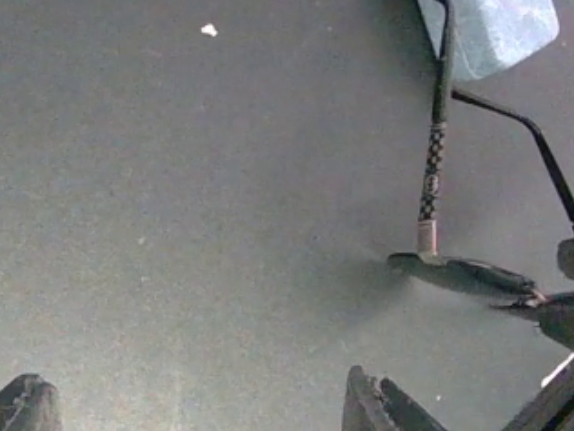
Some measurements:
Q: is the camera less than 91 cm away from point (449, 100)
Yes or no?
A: Yes
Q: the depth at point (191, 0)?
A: 26.3 cm
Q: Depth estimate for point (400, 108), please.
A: 34.2 cm
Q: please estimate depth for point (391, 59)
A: 34.0 cm
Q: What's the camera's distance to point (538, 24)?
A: 36.5 cm
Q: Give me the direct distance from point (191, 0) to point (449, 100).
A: 16.0 cm
